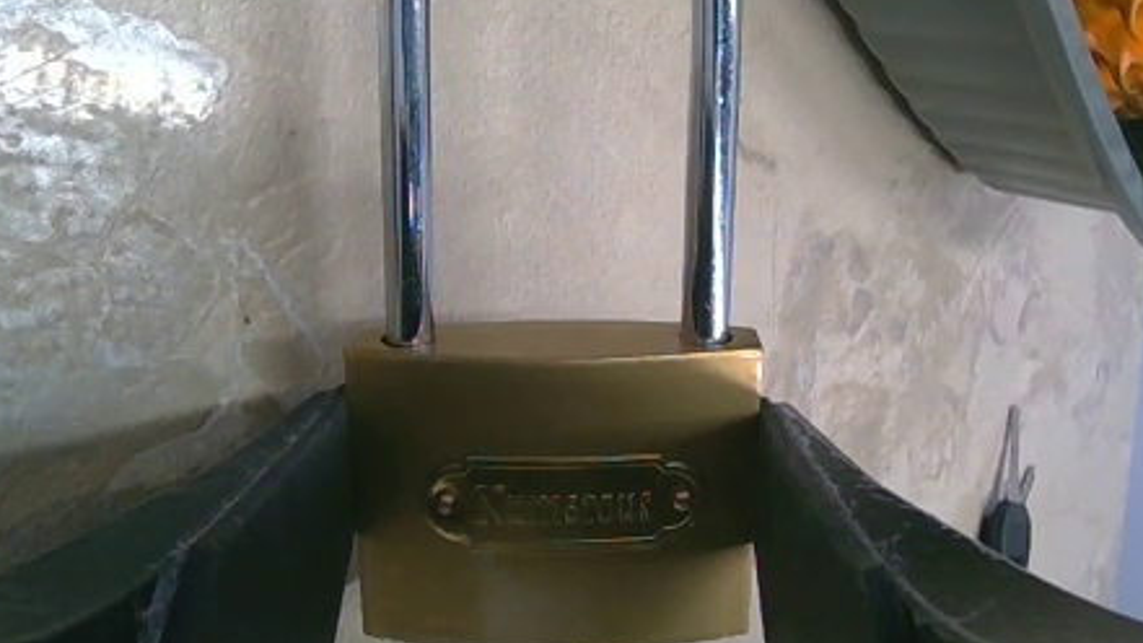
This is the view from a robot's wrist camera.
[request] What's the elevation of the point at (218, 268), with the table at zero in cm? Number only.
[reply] 0
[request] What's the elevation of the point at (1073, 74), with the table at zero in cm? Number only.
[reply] 6
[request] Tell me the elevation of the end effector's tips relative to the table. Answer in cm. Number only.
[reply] 3
